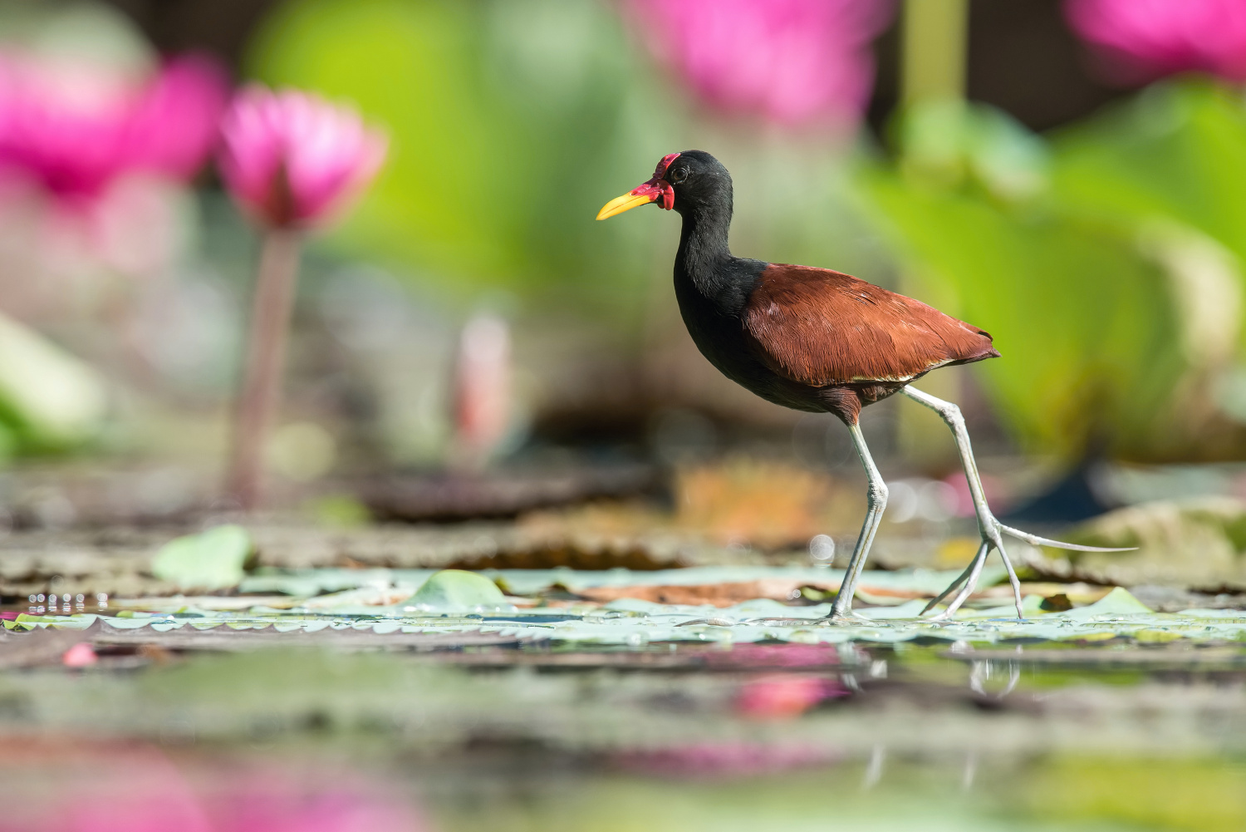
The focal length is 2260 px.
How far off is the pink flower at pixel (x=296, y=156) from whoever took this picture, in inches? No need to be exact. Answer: 54 inches.
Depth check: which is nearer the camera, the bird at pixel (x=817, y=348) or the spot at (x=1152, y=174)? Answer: I'd say the bird at pixel (x=817, y=348).
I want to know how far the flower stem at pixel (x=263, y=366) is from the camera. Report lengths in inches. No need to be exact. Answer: I'd estimate 56 inches.
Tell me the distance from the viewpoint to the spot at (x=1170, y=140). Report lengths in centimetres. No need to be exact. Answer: Estimated at 168 centimetres.
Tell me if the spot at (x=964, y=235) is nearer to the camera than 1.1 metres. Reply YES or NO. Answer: NO.
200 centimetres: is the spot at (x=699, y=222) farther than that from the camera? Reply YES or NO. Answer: NO.
